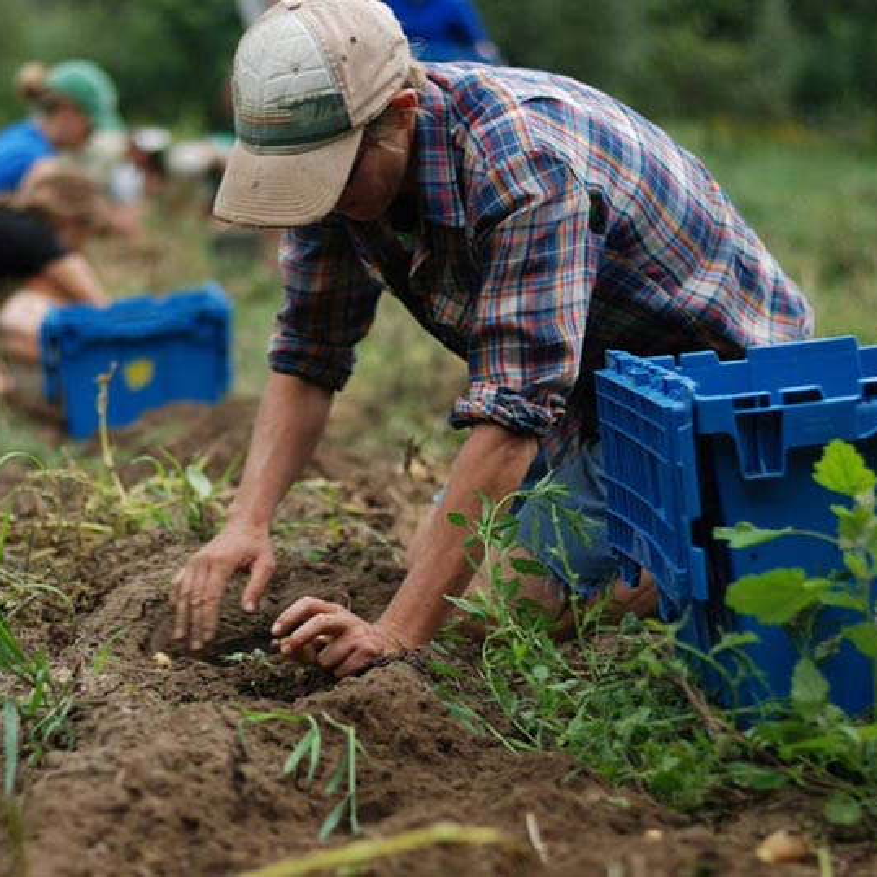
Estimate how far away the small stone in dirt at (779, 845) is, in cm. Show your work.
Edge pixels: (754, 851), (810, 846)
Physical span ≈ 7.6 cm
Span in pixels = √((810 − 754)² + (851 − 846)²) = 56 px
Focal length ≈ 1610 px
Distance = focal length × physical span ÷ span in pixels = 1610 × 7.6 ÷ 56 = 218.5 cm
